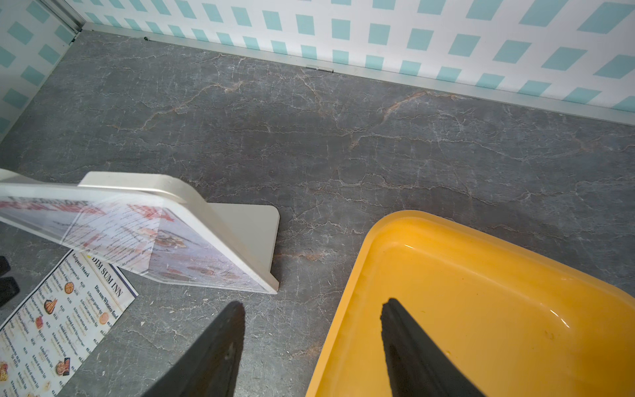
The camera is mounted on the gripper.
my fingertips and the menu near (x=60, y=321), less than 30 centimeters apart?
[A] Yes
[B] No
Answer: [B]
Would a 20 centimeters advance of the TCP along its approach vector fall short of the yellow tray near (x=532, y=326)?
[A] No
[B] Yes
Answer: [A]
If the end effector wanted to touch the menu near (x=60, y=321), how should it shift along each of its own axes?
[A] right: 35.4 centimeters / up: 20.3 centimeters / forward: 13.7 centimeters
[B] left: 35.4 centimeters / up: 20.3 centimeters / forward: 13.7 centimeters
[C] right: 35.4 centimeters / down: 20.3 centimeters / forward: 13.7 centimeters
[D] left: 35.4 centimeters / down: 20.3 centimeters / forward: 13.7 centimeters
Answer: [D]
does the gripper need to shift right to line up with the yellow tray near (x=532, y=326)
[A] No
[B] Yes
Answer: [B]
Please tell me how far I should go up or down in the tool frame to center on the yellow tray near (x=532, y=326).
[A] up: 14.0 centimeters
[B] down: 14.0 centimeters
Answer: [B]
